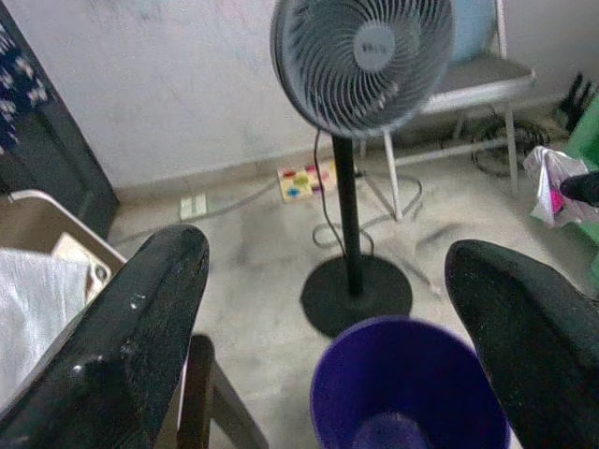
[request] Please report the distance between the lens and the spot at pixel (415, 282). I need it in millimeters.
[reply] 1015 millimeters.
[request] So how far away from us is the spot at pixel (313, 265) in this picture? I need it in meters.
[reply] 1.096 meters.
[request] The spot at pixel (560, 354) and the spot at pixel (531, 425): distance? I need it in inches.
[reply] 0.7 inches.
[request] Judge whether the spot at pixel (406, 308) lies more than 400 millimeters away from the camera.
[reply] Yes.
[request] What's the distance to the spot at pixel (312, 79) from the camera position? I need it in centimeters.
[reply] 52.5 centimeters.
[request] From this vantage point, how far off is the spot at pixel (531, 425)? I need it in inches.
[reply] 2.7 inches.
